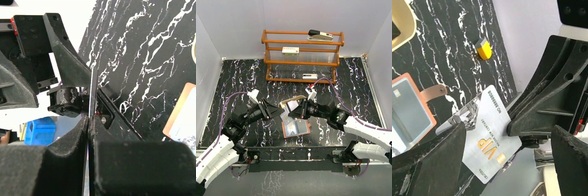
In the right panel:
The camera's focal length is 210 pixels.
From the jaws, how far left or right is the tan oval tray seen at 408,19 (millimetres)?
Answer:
left: 157 mm
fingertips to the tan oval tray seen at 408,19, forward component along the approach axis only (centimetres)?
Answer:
22.0 cm
